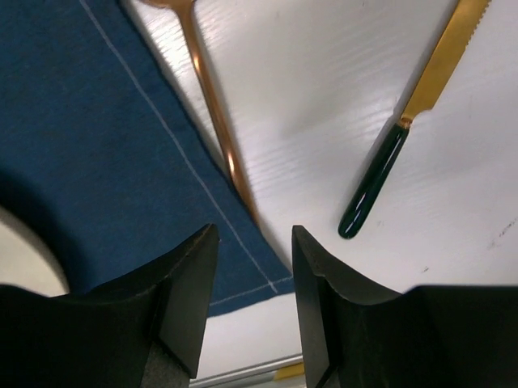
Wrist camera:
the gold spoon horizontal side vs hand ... left
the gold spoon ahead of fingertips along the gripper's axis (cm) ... 5.5
